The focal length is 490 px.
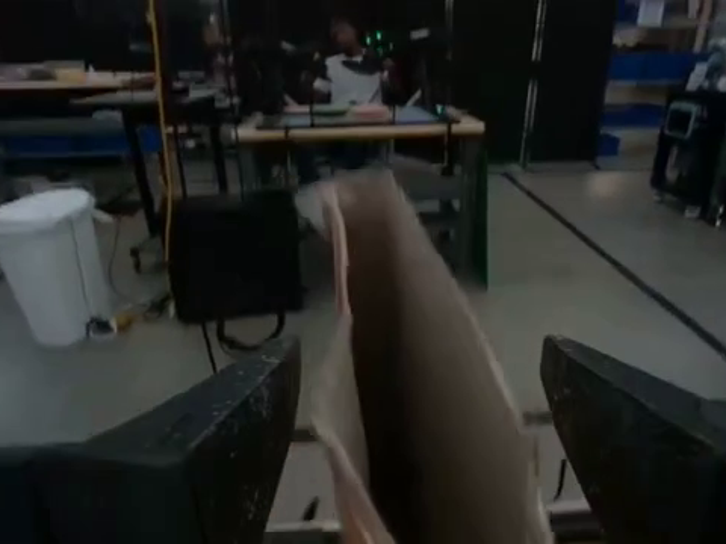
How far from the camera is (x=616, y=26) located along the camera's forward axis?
479.4cm

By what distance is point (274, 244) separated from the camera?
2320 millimetres

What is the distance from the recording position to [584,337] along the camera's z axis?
225.0 cm

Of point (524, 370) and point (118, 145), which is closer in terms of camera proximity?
point (524, 370)

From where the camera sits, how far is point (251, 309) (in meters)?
2.437

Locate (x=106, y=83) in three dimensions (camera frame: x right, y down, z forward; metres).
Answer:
(-1.545, -1.138, 3.017)

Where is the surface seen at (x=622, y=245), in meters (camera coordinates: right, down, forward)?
(1.748, -0.179, 3.206)

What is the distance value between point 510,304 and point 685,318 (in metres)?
0.867

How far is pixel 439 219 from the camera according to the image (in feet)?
10.340

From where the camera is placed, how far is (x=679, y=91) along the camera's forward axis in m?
3.640

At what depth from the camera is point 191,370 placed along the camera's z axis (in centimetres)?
211.1

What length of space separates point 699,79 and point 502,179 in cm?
178.3

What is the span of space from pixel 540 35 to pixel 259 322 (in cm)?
393.0

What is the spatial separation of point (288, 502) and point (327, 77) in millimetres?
2501

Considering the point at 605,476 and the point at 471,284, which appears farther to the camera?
the point at 471,284

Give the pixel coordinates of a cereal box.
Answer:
(413, 361)

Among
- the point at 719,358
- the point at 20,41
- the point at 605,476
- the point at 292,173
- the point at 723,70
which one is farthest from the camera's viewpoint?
the point at 20,41

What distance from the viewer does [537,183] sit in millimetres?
4625
